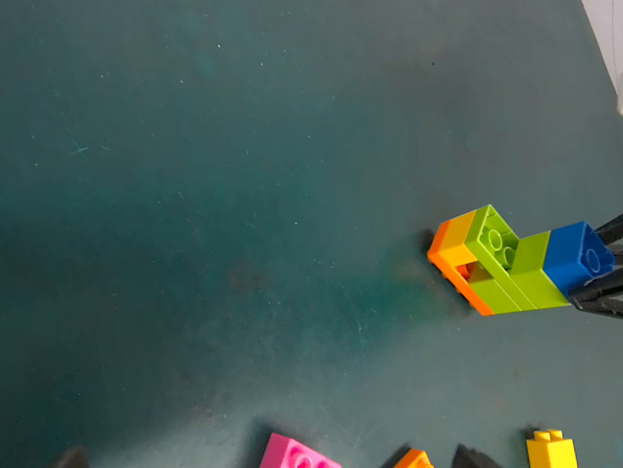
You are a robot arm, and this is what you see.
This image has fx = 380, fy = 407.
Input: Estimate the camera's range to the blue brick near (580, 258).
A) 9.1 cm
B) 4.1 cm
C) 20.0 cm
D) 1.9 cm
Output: C
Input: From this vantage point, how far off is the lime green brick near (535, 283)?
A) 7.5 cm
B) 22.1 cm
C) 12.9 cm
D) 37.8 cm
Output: B
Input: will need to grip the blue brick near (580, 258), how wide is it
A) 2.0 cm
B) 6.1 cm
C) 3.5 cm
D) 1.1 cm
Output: C
